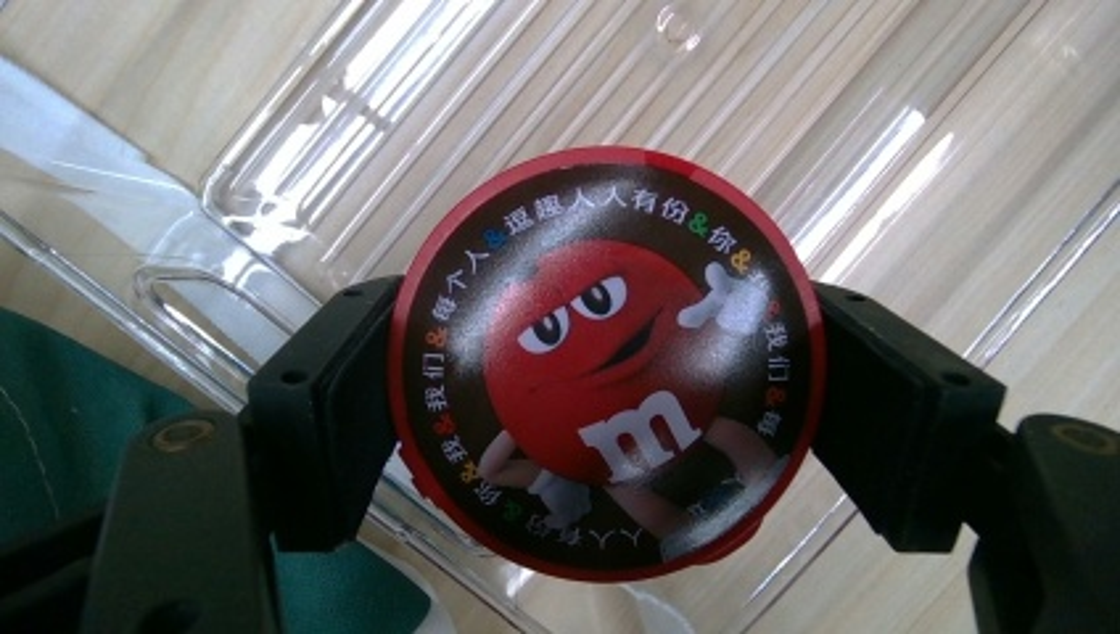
<question>What's the depth of the round red candy tin at (608, 331) in this frame? Reply in plain English.</question>
<answer>Roughly 7.1 centimetres.</answer>
<question>How wide is the round red candy tin at (608, 331), so I know how far to open the claw? Reply in plain English.</question>
<answer>Close to 5.6 centimetres.</answer>
